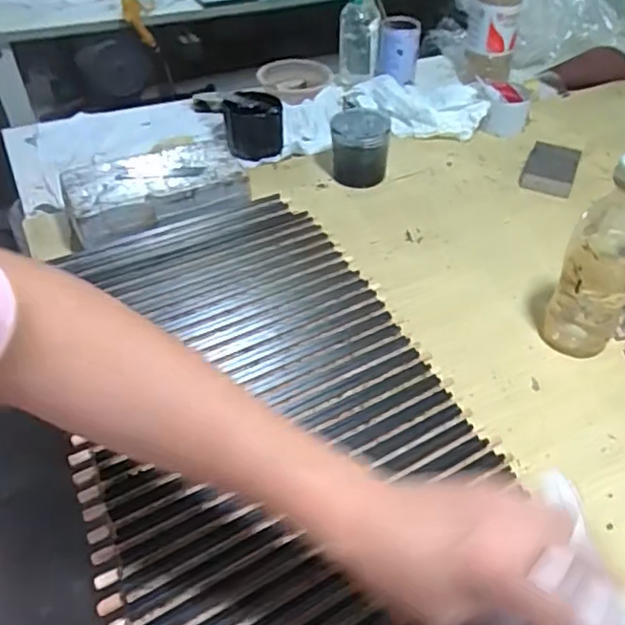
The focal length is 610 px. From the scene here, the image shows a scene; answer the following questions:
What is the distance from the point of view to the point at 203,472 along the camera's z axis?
0.329 metres

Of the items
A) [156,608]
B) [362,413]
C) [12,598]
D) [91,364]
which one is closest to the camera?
[91,364]

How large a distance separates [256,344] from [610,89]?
0.914 meters

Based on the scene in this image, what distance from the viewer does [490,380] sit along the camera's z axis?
0.602m

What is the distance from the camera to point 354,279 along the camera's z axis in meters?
0.636

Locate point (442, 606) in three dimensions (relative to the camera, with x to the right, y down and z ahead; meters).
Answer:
(0.064, 0.145, 0.294)

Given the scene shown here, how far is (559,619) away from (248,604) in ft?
0.680

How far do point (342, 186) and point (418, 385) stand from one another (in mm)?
400

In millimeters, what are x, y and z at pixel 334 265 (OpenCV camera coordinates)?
(24, -50, 653)

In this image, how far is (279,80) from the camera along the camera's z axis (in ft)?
3.540

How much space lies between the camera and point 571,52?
3.817 ft

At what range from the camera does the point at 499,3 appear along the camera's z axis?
102.6 centimetres

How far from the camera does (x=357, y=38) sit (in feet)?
3.464

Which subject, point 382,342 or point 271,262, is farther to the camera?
point 271,262

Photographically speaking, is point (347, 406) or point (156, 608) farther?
point (347, 406)

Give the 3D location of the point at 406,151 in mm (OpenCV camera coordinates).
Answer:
(142, -243, 920)

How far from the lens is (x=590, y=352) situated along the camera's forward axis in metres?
0.621

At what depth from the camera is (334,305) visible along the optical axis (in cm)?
60.9

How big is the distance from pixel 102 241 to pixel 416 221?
1.243 feet

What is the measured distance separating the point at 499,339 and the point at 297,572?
34.9 centimetres

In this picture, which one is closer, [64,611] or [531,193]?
[531,193]

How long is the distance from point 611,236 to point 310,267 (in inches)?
11.69

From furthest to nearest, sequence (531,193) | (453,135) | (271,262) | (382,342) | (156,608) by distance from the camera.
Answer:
(453,135) > (531,193) > (271,262) > (382,342) > (156,608)
